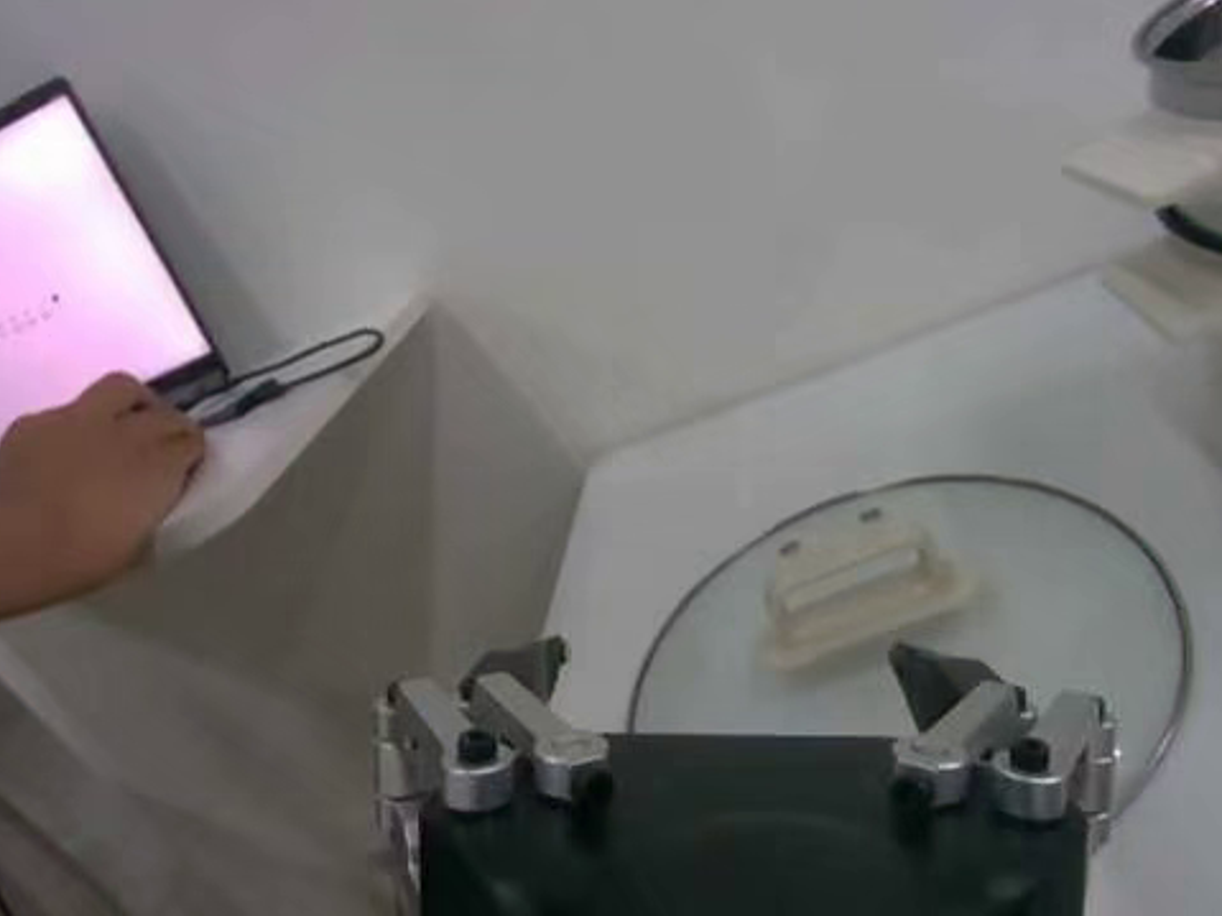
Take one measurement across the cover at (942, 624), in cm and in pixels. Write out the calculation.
Physical size ≈ 27.3 cm
Endpoints: (697, 584), (1191, 665)
Size in pixels = √((1191 - 697)² + (665 - 584)²) = 501 px
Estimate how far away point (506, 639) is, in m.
0.874
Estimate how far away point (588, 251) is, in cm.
68.5
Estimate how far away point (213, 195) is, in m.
0.670
